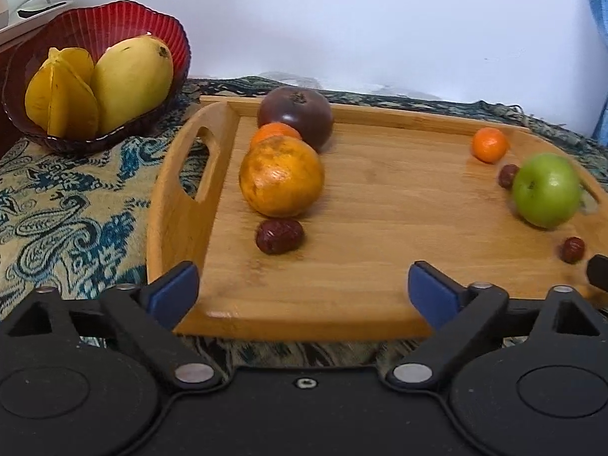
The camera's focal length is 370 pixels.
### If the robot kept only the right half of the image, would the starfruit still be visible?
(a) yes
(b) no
(b) no

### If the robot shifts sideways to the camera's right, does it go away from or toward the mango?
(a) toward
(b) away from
(b) away from

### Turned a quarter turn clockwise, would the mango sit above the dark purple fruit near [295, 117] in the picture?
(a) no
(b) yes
(b) yes

